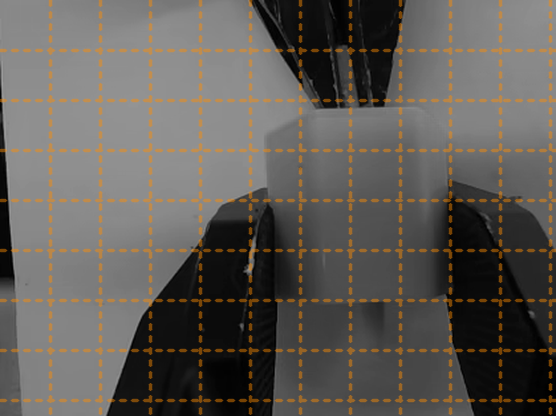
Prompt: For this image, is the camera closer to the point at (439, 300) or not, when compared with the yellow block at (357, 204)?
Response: no

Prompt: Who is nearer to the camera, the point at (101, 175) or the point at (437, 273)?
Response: the point at (437, 273)

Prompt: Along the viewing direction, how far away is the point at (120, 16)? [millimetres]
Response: ~115 mm

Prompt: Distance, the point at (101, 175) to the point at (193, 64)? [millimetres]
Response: ~30 mm

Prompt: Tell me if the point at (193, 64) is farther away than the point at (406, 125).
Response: yes

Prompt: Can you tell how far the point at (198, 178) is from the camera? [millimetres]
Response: ~108 mm

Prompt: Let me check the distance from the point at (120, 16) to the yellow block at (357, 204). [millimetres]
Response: ~74 mm

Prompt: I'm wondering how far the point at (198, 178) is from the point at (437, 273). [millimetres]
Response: ~52 mm

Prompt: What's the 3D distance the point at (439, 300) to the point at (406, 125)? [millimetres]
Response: ~38 mm

